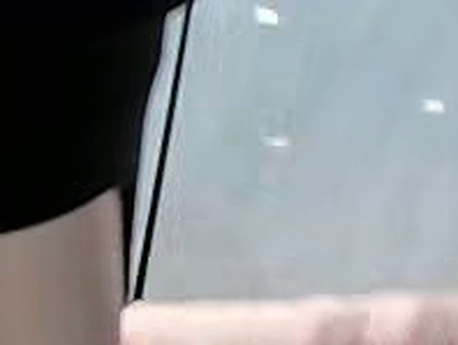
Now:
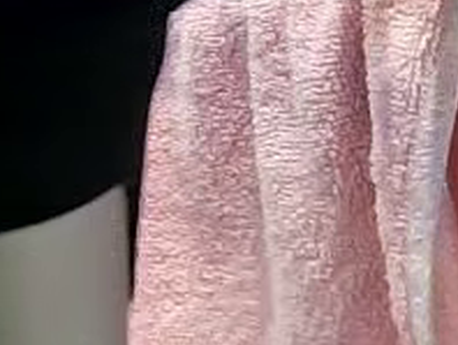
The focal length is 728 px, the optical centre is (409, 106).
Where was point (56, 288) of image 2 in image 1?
on the gripper
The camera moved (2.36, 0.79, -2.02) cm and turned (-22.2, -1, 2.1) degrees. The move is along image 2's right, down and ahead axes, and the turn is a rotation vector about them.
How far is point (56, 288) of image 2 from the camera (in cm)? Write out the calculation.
In image 1: it moves with the camera, so can't triangulate
Depth by eye ≈ 6.6 cm
